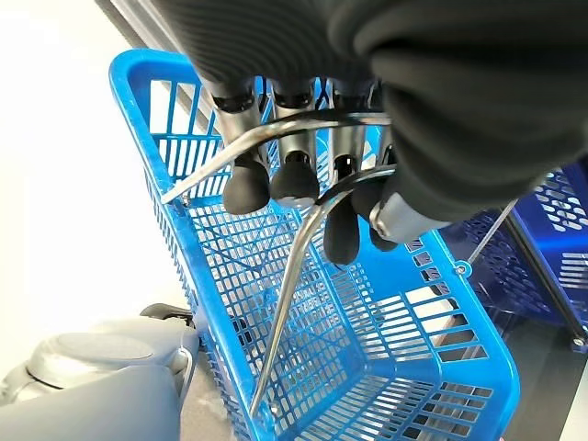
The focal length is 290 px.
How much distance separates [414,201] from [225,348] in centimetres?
16.0

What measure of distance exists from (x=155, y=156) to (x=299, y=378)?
0.340 m

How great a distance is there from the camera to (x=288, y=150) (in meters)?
0.131

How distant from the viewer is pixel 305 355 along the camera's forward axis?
1.395 feet

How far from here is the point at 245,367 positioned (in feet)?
0.633

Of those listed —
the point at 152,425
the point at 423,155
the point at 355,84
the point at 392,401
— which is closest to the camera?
the point at 423,155

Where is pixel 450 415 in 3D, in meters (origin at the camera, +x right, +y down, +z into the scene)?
(0.168, 0.200, 0.322)

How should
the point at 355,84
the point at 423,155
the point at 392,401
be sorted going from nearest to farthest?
1. the point at 423,155
2. the point at 355,84
3. the point at 392,401

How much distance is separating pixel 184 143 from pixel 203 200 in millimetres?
92

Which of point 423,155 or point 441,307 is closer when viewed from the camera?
point 423,155

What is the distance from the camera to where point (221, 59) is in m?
0.082

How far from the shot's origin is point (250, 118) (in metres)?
0.115

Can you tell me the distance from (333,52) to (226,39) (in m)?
0.027

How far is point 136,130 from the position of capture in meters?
0.217

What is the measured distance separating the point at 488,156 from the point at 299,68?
0.180ft

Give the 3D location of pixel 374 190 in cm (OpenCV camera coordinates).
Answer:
(3.0, -1.9, 11.5)

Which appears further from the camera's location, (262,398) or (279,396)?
(279,396)

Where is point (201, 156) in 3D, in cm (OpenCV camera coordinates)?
(-13.4, -11.0, 39.1)

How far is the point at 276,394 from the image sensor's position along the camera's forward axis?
385 millimetres

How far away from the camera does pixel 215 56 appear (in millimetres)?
80

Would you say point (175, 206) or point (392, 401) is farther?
point (392, 401)

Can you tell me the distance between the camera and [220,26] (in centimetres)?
6.9

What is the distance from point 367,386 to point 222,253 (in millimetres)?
290
